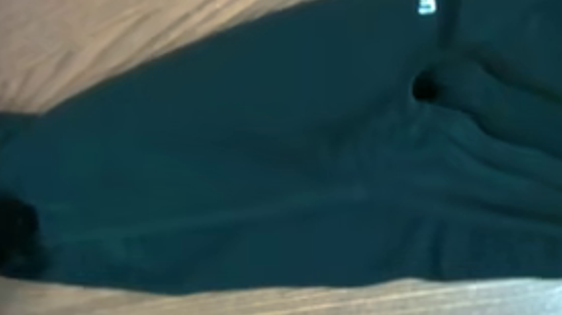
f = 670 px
Depth-wise, of the spot at pixel x=105, y=160 and the spot at pixel x=281, y=176, the nearer is the spot at pixel x=281, y=176.
Relative to the camera, the spot at pixel x=319, y=260 sits at a depth of 40.9 cm.
Measured from the camera, the spot at pixel x=260, y=275 is 43.8 cm away.
The spot at pixel x=450, y=203 has a depth from the camera of 32.2 cm.
Taking depth into account, the spot at pixel x=285, y=41 and the spot at pixel x=260, y=275 are 15.0 cm apart.
